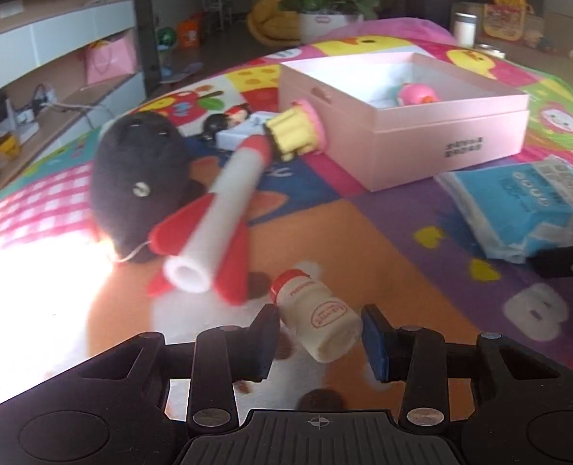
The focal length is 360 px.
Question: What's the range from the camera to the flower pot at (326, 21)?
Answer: 116.2 centimeters

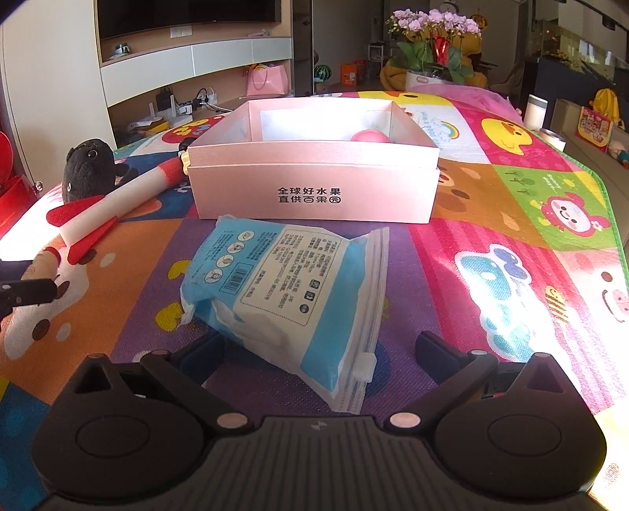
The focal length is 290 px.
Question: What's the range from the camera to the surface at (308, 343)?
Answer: 11.2 centimeters

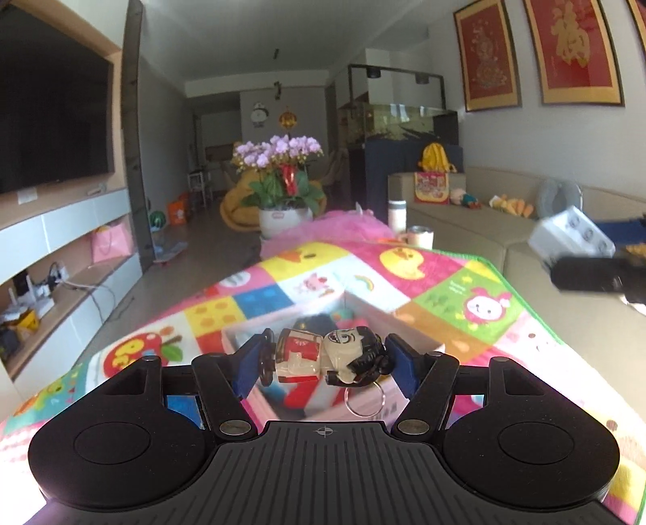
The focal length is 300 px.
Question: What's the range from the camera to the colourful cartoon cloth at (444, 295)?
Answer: 58.6 centimeters

